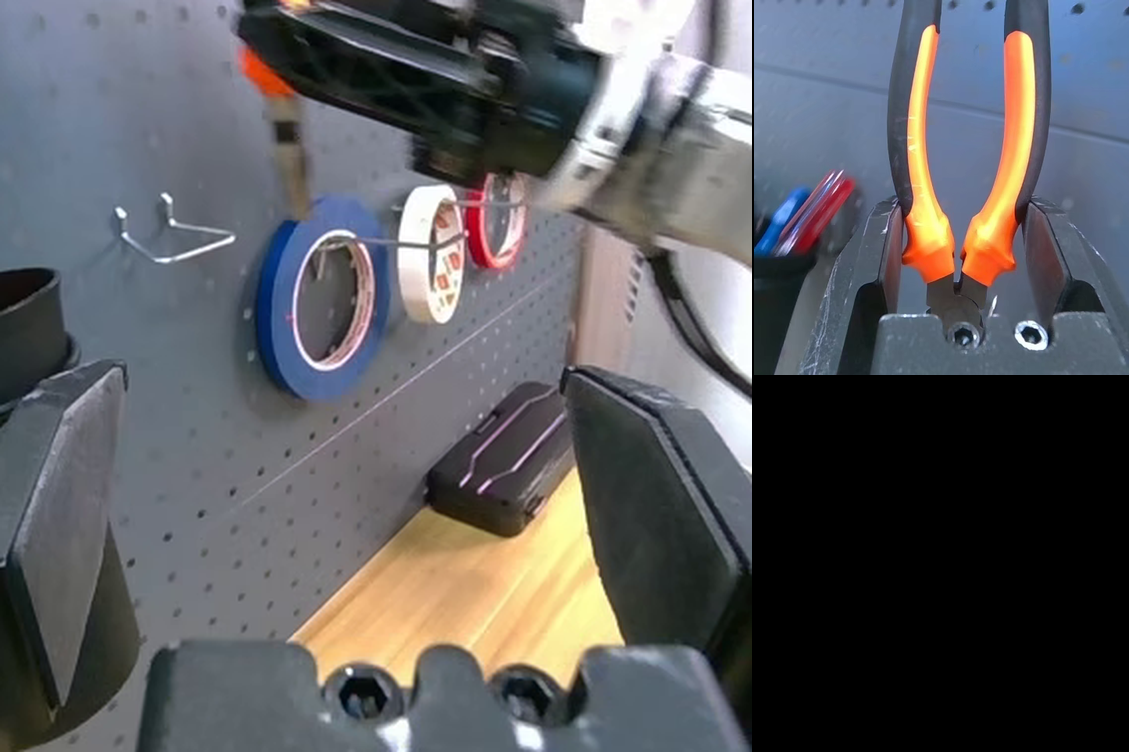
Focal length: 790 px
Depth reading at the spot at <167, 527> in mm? 388 millimetres.
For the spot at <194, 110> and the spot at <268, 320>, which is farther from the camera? The spot at <268, 320>.
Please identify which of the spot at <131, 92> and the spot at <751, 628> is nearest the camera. The spot at <751, 628>.
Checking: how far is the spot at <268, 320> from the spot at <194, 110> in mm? 112 millimetres.
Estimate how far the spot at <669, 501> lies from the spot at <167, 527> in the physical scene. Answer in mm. 327 millimetres.
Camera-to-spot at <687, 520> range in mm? 94 millimetres.
